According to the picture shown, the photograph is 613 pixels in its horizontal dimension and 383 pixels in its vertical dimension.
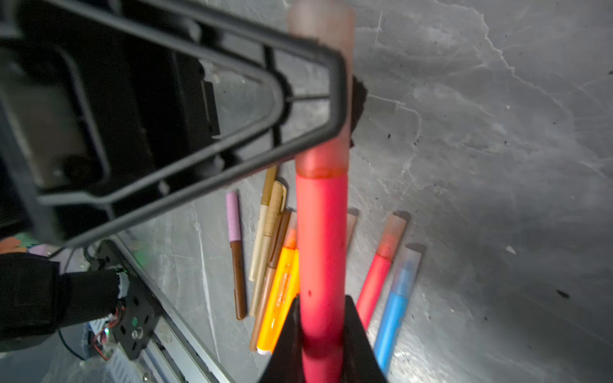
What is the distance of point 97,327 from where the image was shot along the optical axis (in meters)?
0.314

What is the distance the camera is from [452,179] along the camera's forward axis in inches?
7.28

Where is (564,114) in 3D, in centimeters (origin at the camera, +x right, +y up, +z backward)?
(18.5, 5.0, -16.3)

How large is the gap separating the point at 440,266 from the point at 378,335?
7.3cm

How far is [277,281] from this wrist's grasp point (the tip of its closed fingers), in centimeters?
13.6

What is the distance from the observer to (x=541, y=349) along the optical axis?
0.469 ft

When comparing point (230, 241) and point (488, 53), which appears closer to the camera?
point (488, 53)

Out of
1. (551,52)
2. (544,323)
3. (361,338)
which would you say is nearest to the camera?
(361,338)

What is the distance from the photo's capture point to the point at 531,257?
0.507ft

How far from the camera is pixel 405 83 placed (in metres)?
0.219

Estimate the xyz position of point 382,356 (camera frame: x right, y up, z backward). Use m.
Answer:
(0.048, -0.126, -0.168)

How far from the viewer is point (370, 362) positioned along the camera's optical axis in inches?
2.23

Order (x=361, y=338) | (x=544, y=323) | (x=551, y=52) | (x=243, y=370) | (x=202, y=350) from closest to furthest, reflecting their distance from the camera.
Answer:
(x=361, y=338) < (x=544, y=323) < (x=551, y=52) < (x=243, y=370) < (x=202, y=350)

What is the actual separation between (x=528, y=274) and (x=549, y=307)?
0.021 metres

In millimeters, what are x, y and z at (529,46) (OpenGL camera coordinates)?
(177, 110, -182)

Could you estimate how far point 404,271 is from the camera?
17.6 centimetres

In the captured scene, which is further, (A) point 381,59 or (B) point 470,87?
(A) point 381,59

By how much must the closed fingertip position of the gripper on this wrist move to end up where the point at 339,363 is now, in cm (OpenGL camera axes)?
(0.6, 0.3, 3.3)

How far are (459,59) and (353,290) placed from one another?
0.743 feet

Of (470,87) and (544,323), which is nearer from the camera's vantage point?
(544,323)

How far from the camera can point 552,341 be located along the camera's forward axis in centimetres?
14.2

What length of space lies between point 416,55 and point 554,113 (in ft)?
0.406

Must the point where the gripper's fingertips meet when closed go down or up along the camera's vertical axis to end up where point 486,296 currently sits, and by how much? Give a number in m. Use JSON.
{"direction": "down", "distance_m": 0.027}

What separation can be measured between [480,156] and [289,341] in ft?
0.641

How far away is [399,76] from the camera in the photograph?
224mm

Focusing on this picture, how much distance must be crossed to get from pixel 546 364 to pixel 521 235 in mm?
78

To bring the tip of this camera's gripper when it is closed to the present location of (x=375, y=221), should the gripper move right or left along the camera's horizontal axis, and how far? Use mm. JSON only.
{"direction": "right", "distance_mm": 53}
